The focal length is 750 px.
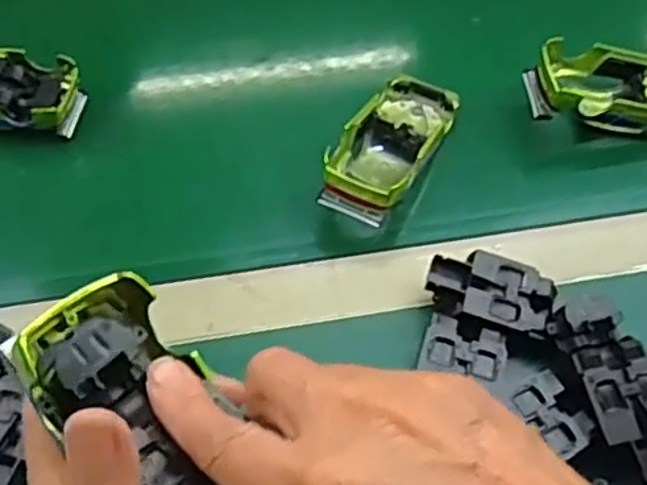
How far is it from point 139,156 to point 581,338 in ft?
1.038

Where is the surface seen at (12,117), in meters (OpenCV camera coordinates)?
(-0.204, -0.082, 0.485)

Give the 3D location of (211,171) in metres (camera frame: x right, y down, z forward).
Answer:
(-0.079, -0.050, 0.527)

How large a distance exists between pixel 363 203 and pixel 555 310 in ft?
0.406

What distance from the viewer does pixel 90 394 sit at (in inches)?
9.86

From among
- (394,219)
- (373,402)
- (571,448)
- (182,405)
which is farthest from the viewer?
(394,219)

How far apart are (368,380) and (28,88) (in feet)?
1.252

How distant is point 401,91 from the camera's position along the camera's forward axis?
1.769 ft

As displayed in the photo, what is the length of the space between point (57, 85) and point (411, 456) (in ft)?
1.334

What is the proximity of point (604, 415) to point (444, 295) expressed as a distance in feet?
0.338

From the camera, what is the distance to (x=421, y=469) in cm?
19.2

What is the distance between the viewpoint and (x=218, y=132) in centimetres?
53.0

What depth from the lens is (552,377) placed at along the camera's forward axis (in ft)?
1.313

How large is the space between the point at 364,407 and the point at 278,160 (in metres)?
0.335

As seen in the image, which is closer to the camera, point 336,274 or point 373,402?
point 373,402

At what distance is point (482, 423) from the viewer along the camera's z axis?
0.211 meters

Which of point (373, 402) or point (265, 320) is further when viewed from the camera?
point (265, 320)

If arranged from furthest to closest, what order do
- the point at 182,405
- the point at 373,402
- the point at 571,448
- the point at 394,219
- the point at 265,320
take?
the point at 394,219
the point at 265,320
the point at 571,448
the point at 182,405
the point at 373,402

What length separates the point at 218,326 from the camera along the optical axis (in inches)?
16.79

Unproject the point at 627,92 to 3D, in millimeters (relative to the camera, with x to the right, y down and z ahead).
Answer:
(215, -106, 543)

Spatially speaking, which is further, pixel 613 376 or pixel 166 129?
pixel 166 129

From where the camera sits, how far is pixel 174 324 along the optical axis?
0.419 m

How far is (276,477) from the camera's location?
0.200m
